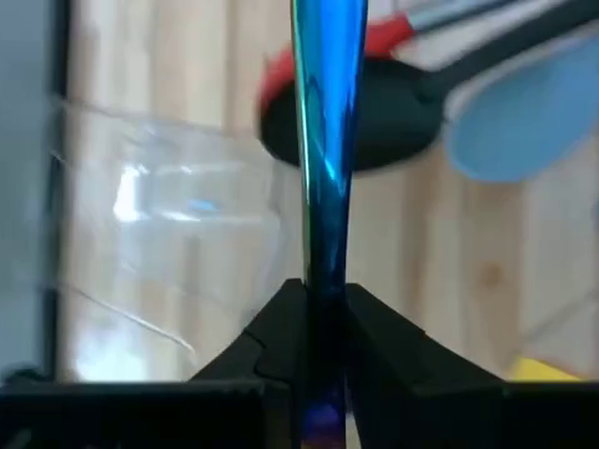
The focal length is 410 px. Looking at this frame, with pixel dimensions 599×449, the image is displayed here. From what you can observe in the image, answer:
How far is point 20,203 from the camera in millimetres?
1847

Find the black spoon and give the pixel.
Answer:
(362, 119)

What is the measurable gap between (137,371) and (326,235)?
0.430 metres

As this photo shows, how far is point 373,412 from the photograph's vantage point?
2.91 inches

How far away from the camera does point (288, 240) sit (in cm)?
37.3

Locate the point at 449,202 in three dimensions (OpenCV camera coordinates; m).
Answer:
(0.118, -0.017, 0.323)

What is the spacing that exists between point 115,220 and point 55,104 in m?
0.168

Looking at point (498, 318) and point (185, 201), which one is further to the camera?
point (185, 201)

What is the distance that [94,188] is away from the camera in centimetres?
47.2

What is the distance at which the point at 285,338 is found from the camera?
72mm

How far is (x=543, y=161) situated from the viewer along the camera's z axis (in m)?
0.196

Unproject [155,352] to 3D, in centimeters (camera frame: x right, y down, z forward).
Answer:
(-15.7, 13.9, 43.0)

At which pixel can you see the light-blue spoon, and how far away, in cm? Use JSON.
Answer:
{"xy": [530, 106], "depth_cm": 21.1}

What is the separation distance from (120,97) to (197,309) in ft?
0.854

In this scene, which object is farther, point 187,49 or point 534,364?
point 187,49

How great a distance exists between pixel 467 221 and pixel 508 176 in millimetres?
126

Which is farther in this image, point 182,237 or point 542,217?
point 182,237

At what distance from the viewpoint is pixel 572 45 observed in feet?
0.712

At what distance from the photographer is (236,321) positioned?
0.393 meters
